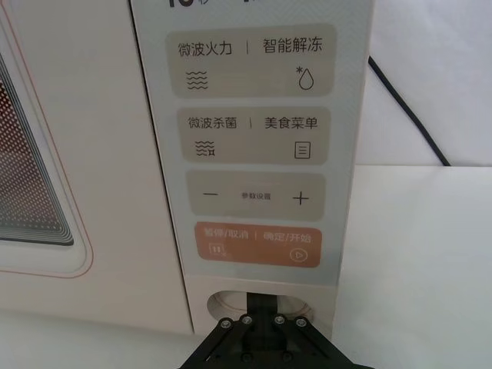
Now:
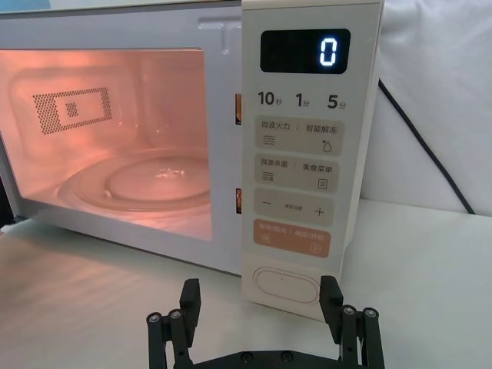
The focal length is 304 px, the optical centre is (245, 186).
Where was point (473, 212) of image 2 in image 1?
[449, 164]
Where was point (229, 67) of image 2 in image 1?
out of view
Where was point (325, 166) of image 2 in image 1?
[305, 117]
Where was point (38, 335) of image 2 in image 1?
out of view
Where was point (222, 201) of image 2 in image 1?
[137, 200]
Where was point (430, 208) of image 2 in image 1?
[404, 166]
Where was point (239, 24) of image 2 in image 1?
out of view
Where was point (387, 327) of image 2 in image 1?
[398, 333]
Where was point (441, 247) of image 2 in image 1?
[429, 210]
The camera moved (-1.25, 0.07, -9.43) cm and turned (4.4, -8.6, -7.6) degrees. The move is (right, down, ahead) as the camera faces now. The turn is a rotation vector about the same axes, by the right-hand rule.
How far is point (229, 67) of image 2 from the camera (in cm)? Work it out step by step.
Match in image 1: out of view, so can't triangulate
Depth by eye ≈ 20.2 cm
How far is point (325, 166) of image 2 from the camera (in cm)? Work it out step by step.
Match in image 1: (305, 117)
Lens distortion: small
Without the rotation = (305, 117) rotated by (-4.4, 8.6, 7.6) degrees = (360, 150)
Disparity in x = 360 − 325 = 35 px
Pixels from centre = 360 − 245 = 115 px
Depth = (focal length × move right − pixels from centre × move ahead) ÷ disparity = (304 × (-1.25) − 115 × (-9.43)) ÷ 35 = (-380 − (-1084.45)) ÷ 35 = 704.45 ÷ 35 = 20.1 cm
